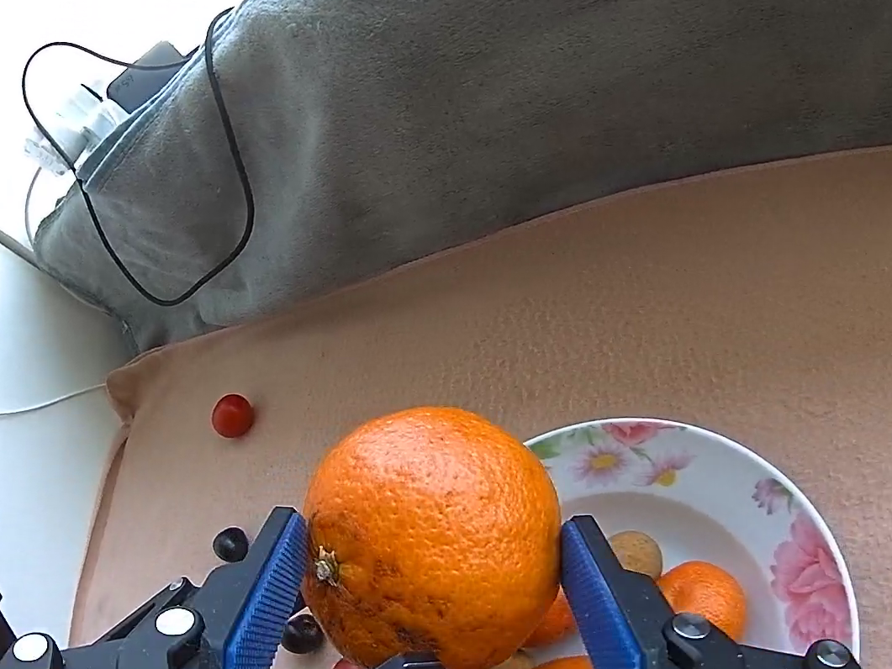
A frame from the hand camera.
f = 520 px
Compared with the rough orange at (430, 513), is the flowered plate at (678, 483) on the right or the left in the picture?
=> right
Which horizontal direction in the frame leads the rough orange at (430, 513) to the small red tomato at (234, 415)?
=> left
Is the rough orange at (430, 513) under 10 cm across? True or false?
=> true
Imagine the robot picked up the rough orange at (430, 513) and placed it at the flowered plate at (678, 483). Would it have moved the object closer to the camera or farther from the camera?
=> farther
